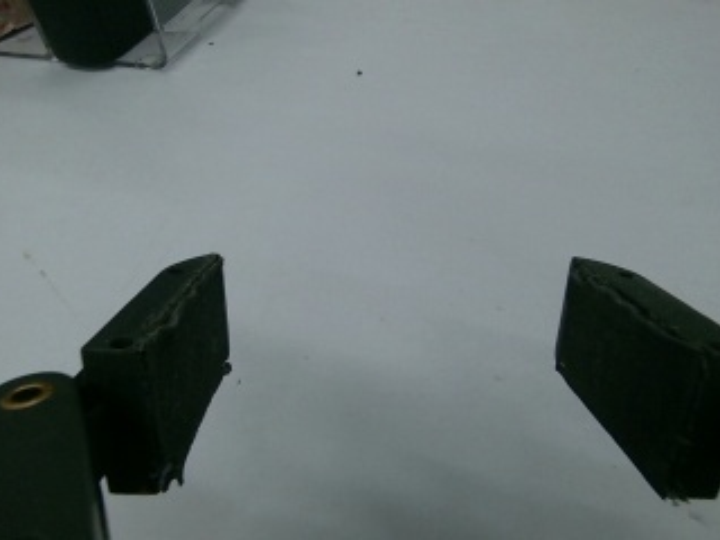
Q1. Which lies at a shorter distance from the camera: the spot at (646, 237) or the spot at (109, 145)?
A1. the spot at (646, 237)

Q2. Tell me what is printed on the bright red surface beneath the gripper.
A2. The surface is pale grey or white, with no visible print.

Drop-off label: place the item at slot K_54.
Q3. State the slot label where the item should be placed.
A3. The item should be placed at slot K_54.

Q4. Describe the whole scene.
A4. Two dark, worn gripper fingers reach in from the left and right over a mostly empty pale surface. A clear plastic item and a dark rounded object are partly visible at the top left. A few small dark specks are scattered on the surface.

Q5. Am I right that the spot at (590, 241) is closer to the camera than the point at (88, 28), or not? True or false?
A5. true

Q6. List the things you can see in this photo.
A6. Two dark gripper fingers, a pale surface, a clear plastic item and a dark object.

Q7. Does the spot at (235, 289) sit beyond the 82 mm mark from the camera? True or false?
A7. true

